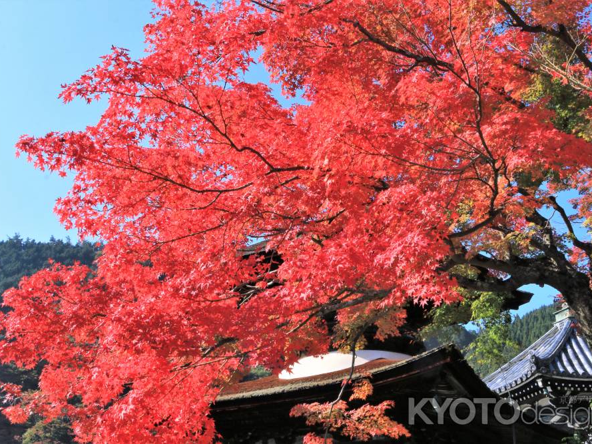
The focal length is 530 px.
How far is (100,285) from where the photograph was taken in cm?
937

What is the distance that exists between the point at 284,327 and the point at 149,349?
2.12m

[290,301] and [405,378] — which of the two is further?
[405,378]

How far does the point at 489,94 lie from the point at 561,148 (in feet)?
4.20

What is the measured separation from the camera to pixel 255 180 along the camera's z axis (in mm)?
7234

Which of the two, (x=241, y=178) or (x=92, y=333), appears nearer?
(x=241, y=178)

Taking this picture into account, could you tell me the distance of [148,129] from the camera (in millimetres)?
7619

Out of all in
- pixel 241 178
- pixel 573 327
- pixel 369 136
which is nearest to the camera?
pixel 369 136

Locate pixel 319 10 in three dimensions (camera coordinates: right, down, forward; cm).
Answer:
(37, -331, 830)

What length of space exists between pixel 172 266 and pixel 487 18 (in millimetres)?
6631

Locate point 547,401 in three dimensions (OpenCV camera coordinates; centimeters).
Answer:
(671, 479, 1423)

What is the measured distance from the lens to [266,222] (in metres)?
7.73

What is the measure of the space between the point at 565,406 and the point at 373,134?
11233 millimetres

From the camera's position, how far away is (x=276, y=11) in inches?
339

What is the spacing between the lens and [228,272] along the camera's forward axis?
24.6 ft

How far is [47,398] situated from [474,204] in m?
8.63

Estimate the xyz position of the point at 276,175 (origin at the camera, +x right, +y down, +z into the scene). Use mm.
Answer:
(-280, -650, 7400)

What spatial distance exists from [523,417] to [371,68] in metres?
6.75

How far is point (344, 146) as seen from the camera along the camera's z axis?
258 inches

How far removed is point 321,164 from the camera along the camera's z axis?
6.66 m

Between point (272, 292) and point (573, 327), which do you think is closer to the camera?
point (272, 292)

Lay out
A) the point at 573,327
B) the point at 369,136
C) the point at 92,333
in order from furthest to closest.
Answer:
the point at 573,327, the point at 92,333, the point at 369,136

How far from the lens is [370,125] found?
646 cm
